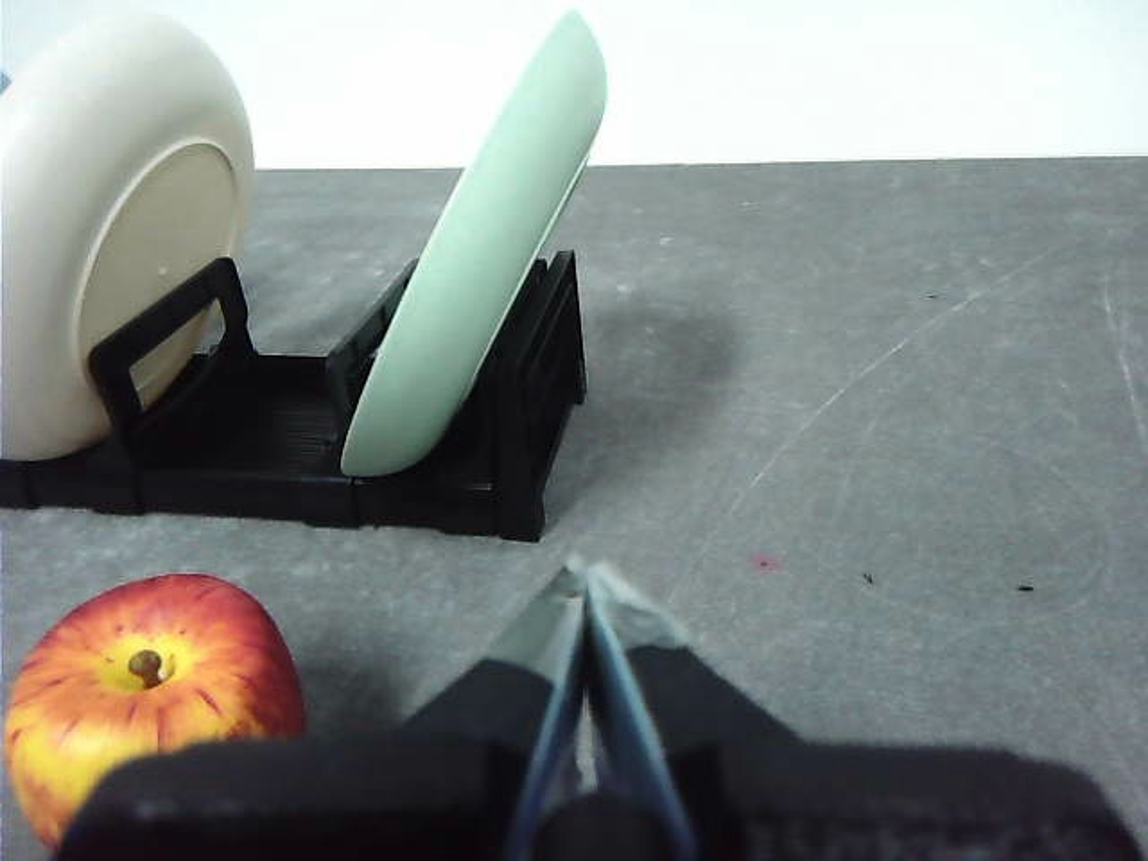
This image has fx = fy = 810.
Q: Figure out the length of the plate at x=508, y=198. Round it.
A: 17 cm.
